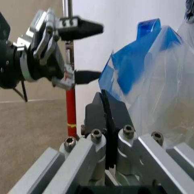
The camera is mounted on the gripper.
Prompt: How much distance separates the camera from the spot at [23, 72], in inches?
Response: 8.6

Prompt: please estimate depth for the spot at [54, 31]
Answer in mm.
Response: 176

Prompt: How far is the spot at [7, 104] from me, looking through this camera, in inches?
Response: 72.9

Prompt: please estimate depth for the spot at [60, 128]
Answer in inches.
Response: 49.8

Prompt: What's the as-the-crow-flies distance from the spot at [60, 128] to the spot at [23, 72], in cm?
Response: 110.4

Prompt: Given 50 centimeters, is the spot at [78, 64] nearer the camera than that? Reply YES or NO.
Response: NO

